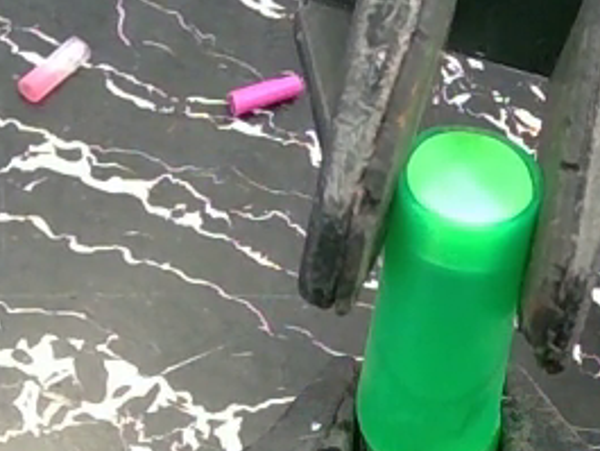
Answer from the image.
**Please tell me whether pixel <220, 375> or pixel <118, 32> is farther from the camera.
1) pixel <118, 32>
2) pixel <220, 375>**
1) pixel <118, 32>

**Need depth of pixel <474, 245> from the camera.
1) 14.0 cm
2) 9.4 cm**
2) 9.4 cm

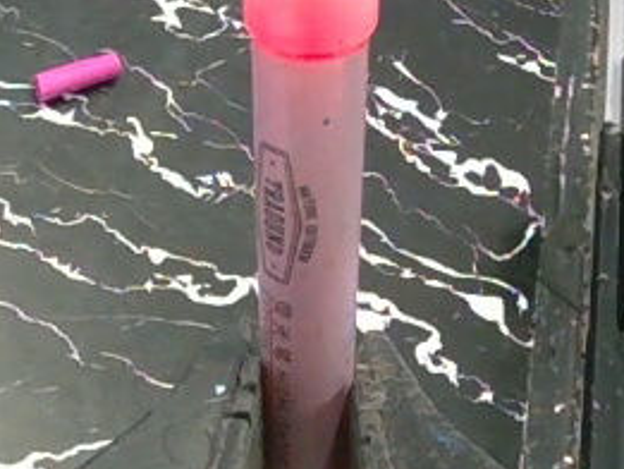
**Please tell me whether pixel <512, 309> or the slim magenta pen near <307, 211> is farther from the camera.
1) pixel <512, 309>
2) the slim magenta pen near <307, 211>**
1) pixel <512, 309>

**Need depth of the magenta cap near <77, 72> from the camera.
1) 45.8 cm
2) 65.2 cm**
1) 45.8 cm

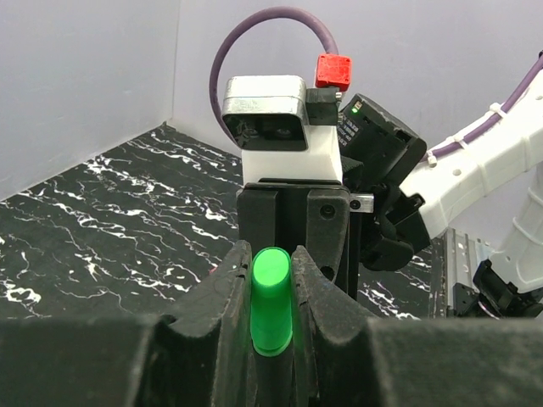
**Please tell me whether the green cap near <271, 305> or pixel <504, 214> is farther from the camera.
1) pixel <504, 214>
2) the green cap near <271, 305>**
1) pixel <504, 214>

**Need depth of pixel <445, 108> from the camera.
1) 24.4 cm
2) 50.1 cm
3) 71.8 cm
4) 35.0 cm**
3) 71.8 cm

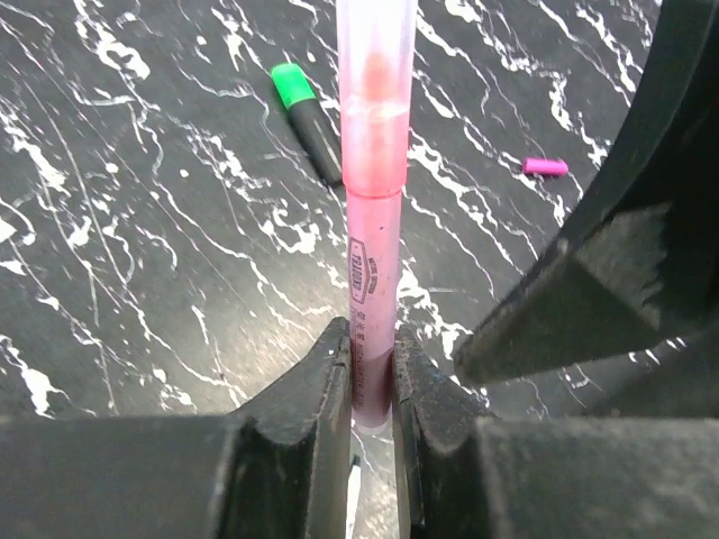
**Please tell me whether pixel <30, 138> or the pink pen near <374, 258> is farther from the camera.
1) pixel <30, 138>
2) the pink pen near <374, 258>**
1) pixel <30, 138>

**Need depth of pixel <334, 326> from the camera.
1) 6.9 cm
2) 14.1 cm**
2) 14.1 cm

